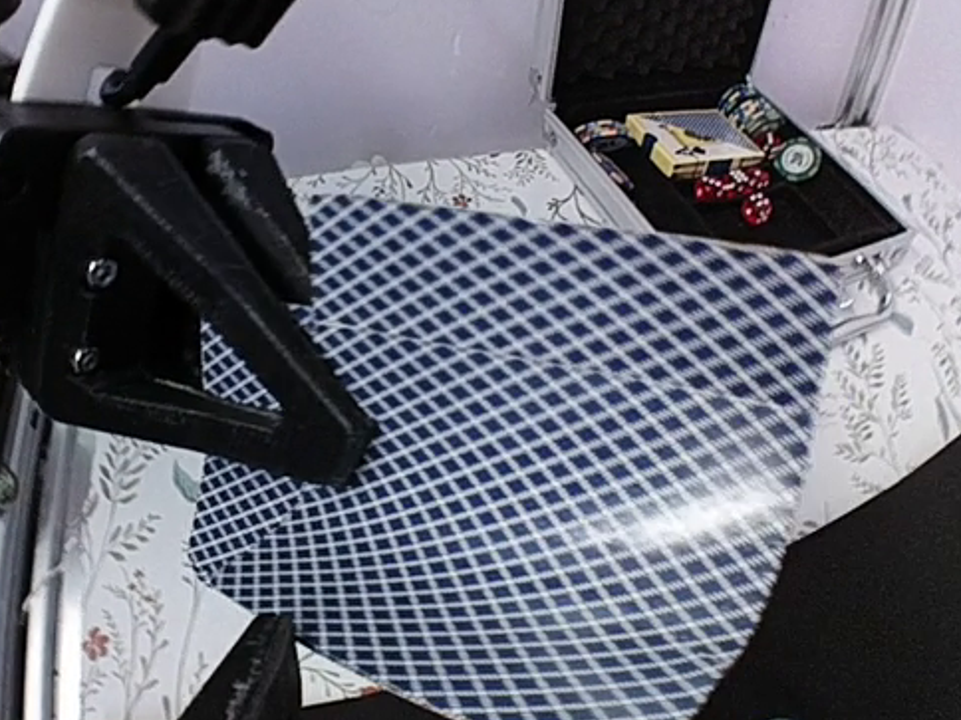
Am I, at my fingertips, closer than 20 centimetres to the flowery table cover near (948, 367)?
no

From the tips of the fingers, how far forward along the approach axis is the grey-blue lattice-backed playing card near (547, 556), in cm? Tell me briefly.
0.8 centimetres.

How much up-down offset separates the grey-blue lattice-backed playing card near (547, 556) from the TCP's approach line in the tool frame, in cm? Tell me briefly.
Estimate: 1.0 centimetres up.

Where is the grey-blue lattice-backed playing card near (547, 556) left-right relative to the gripper fingers, and how far, in cm? Reply in plain English.
2.0 centimetres to the right to line up with the grey-blue lattice-backed playing card near (547, 556).

